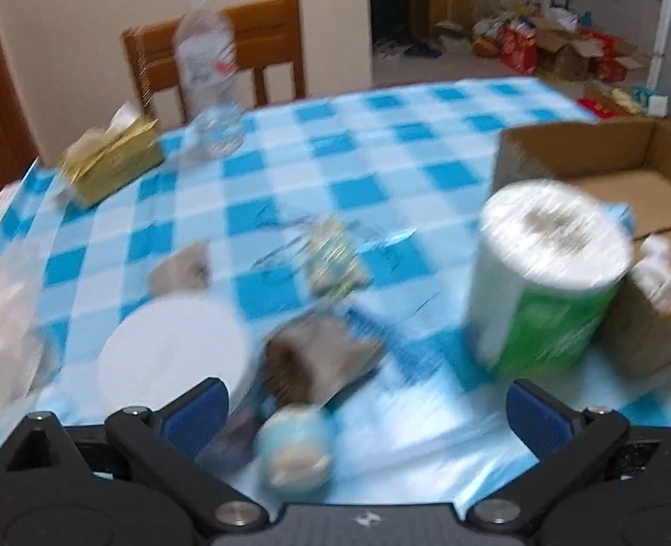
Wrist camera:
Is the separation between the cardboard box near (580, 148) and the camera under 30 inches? yes
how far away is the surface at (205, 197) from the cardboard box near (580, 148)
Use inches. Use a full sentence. The segment joining the cardboard box near (580, 148) and the surface at (205, 197) has a length of 16.3 inches.
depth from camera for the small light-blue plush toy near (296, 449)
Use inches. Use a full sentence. The scene depth at the small light-blue plush toy near (296, 449) is 8.5 inches.
